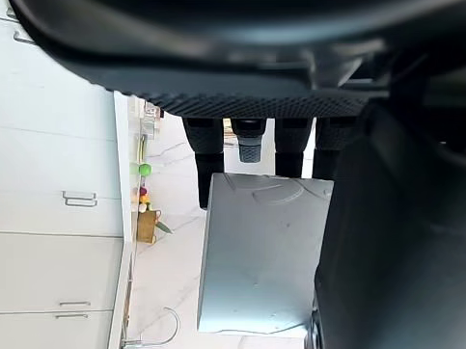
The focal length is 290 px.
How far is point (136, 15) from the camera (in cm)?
4.3
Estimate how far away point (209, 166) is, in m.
0.14
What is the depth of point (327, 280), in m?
0.06
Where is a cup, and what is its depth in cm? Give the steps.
Pixel: (260, 251)
Endpoints: (251, 332), (273, 177)
Apparent span = √((273 − 251)² + (332 − 177)²) = 157 px
Real span ≈ 6.0 cm
Depth = focal length × real span ÷ apparent span = 290 × 6.0 ÷ 157 = 11.1 cm
